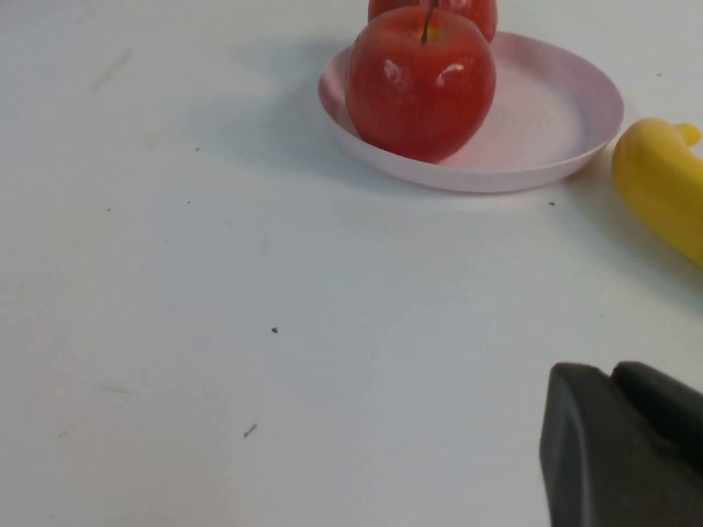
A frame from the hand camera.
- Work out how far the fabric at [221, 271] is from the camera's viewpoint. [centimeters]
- Not in the image.
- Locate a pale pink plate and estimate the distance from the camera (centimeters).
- [550, 120], 41.4 cm
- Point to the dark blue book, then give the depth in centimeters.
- Not in frame.
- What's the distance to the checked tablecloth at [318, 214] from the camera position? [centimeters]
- Checked tablecloth not found.
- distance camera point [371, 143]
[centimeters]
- Approx. 36.7 cm.
